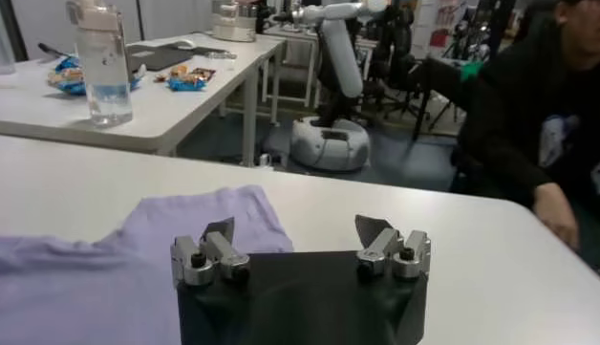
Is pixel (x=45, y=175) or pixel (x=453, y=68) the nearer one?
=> Pixel (x=45, y=175) is nearer the lens.
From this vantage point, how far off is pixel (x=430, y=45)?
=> Depth: 465.6 cm.
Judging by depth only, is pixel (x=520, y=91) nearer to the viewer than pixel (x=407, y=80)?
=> Yes.
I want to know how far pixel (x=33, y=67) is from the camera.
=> 89.3 cm.
